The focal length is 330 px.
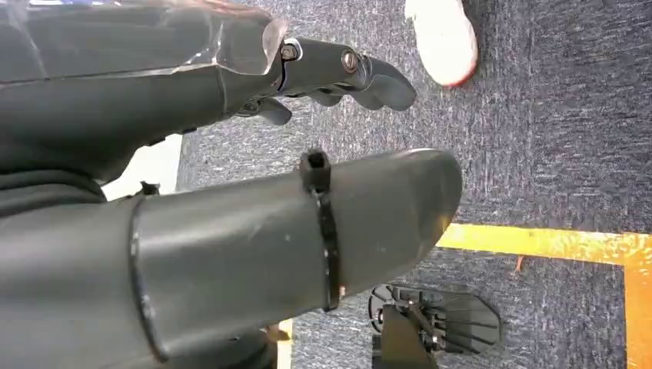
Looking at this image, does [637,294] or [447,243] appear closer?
[637,294]

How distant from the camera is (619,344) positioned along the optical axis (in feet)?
1.455

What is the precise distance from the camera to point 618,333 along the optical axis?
445mm

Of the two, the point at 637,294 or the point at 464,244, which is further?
the point at 464,244

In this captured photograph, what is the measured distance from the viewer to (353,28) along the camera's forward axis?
2.540 feet

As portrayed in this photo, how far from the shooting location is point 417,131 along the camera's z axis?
2.140 ft

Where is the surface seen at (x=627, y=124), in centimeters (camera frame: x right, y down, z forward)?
(42.6, -8.8, 46.8)

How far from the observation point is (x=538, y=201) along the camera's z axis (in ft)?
1.699

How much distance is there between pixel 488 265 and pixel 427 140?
0.251 metres

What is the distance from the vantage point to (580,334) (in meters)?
0.468

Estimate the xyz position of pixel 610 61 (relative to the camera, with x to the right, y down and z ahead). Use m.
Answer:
(0.418, -0.187, 0.488)

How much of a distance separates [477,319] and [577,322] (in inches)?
5.36

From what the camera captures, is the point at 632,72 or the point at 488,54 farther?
the point at 488,54

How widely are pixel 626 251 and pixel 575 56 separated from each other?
0.996ft

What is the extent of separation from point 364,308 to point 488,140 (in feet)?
1.325

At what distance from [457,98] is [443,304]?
14.82 inches

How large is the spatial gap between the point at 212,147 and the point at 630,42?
98.3cm

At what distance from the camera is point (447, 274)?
1.913ft

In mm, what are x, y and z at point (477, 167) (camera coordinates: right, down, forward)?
(256, -34, 579)

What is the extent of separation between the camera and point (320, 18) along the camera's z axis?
83.8cm

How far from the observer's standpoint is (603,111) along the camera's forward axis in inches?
19.09
